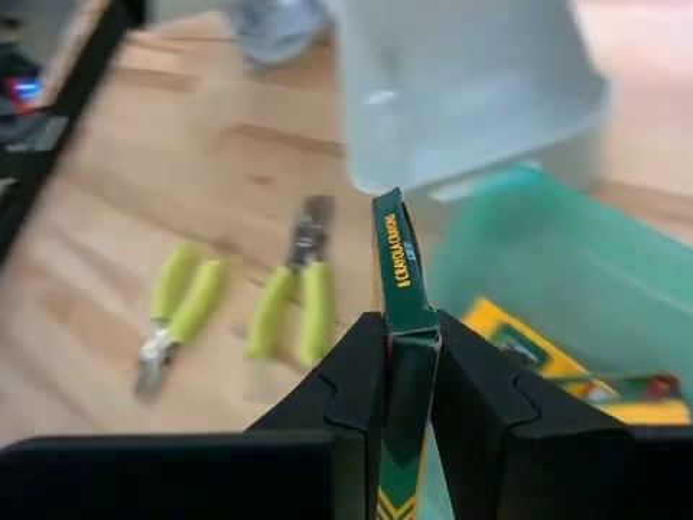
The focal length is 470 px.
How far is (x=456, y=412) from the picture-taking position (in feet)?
0.26

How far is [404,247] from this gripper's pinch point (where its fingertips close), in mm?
25

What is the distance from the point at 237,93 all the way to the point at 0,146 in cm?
33.4

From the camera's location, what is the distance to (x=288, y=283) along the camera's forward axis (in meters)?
0.36

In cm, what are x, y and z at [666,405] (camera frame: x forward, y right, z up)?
(21.4, 15.1, -6.9)

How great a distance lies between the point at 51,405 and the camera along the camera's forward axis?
1.575 ft

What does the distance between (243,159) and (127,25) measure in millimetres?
367

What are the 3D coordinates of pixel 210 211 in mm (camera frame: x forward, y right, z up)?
(446, -127, 45)

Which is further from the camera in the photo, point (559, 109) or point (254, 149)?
point (254, 149)

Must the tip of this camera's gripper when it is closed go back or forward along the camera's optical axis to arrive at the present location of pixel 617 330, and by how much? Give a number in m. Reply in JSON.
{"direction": "forward", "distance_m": 0.138}

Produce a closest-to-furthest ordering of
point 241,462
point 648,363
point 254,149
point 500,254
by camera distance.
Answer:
point 241,462
point 648,363
point 500,254
point 254,149

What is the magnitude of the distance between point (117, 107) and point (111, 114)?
0.01 m

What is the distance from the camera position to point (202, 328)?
0.40 metres

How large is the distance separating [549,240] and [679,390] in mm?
103

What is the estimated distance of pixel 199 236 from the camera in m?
0.44

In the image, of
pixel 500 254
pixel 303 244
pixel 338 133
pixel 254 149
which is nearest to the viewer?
pixel 500 254

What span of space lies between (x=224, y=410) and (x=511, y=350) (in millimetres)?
225

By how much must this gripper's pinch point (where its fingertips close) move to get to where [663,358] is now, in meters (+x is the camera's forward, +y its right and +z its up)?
(0.124, 0.147, -0.033)

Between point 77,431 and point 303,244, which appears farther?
point 77,431

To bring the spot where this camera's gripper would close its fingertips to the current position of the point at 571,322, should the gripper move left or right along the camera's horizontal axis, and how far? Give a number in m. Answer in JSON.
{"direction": "right", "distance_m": 0.111}

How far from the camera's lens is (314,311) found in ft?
1.08

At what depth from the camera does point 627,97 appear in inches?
11.03

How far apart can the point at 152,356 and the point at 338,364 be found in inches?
14.87

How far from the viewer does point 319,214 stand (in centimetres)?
36.8

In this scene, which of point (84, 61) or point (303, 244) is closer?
point (303, 244)

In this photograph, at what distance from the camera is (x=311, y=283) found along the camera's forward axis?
0.34 metres

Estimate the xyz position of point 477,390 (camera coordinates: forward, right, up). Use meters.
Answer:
(0.070, 0.020, -0.020)
